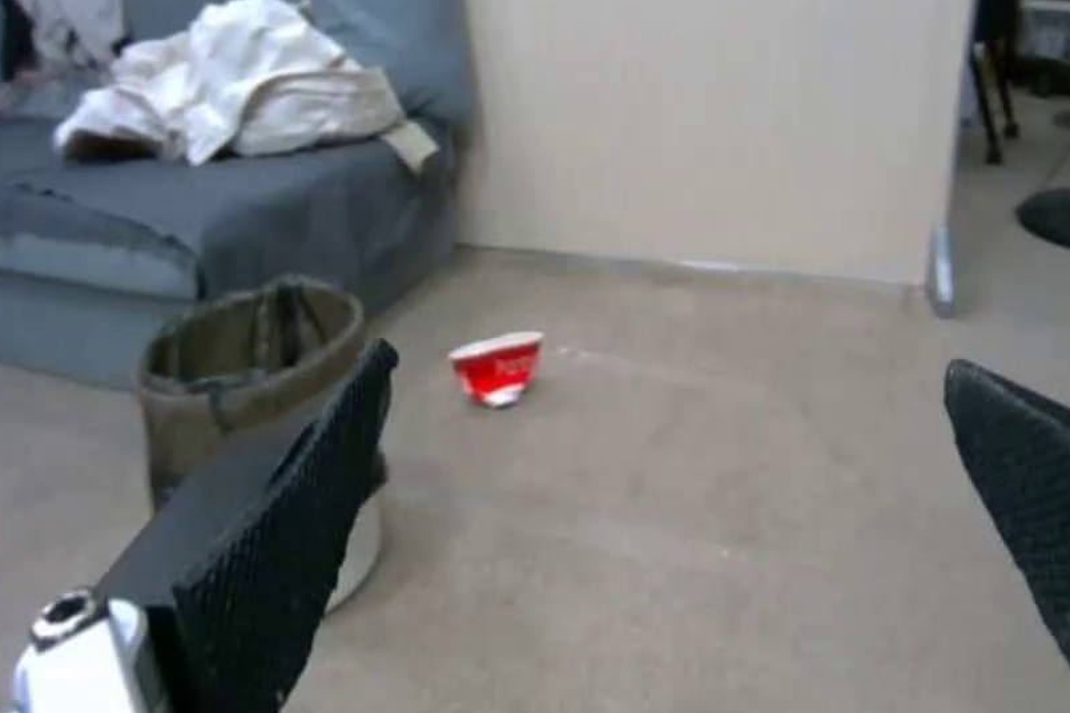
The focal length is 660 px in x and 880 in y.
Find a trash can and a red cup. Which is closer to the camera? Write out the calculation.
Trash can: at (254, 393), depth ≈ 64.4 cm
Red cup: at (497, 369), depth ≈ 112.3 cm
Comparison: 64.4 < 112.3
Closer to the camera: trash can
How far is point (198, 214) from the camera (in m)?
1.026
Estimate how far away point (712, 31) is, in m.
1.413
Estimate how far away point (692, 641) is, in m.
0.733
